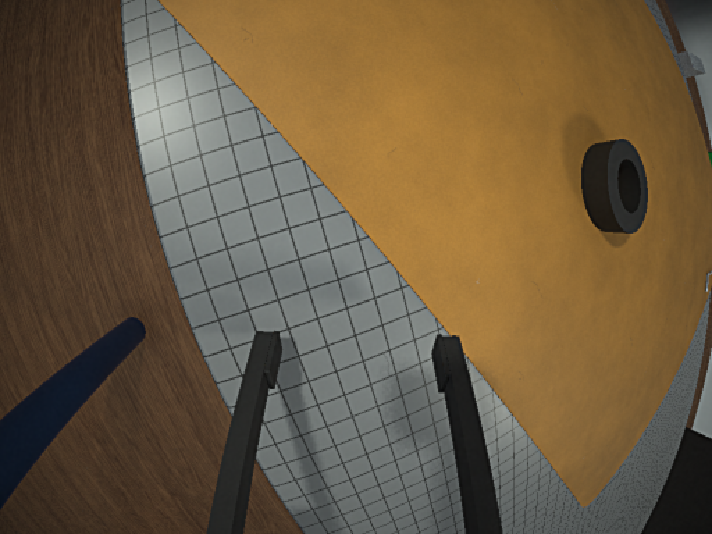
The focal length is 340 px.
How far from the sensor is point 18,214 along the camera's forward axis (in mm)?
741

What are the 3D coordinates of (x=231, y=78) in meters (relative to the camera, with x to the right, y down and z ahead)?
(-0.046, -0.069, 0.104)

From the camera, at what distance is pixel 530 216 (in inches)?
5.78

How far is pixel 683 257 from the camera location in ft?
0.707

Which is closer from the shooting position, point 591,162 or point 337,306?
point 337,306

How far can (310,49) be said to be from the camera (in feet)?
0.363

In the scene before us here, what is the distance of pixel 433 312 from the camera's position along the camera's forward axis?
0.137 m

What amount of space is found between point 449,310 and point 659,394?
31.6 centimetres

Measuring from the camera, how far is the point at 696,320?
24.8 centimetres

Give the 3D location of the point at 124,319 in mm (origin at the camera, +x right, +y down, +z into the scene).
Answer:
(-751, 169, 904)

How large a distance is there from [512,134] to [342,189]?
0.290 ft

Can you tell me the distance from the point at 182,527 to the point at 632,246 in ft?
5.598

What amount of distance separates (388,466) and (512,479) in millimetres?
100

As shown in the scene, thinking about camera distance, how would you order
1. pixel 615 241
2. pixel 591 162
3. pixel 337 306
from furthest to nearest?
pixel 615 241
pixel 591 162
pixel 337 306

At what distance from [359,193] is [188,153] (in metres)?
0.065

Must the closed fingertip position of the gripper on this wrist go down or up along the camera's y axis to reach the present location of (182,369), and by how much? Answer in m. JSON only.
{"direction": "down", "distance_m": 0.312}

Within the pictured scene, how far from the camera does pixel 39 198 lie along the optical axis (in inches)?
30.12

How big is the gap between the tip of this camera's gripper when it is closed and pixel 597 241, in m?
0.159

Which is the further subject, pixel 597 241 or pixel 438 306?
pixel 597 241

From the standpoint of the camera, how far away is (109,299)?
0.883 meters

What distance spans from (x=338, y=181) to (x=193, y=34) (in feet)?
0.275

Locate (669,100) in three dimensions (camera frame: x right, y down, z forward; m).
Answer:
(0.302, -0.160, 0.194)

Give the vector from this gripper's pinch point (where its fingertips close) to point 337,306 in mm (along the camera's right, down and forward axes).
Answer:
(-8, -11, 15)

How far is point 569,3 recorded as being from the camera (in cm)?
14.7

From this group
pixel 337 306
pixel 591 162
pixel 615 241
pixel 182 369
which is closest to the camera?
pixel 337 306

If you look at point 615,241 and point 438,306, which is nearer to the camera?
point 438,306
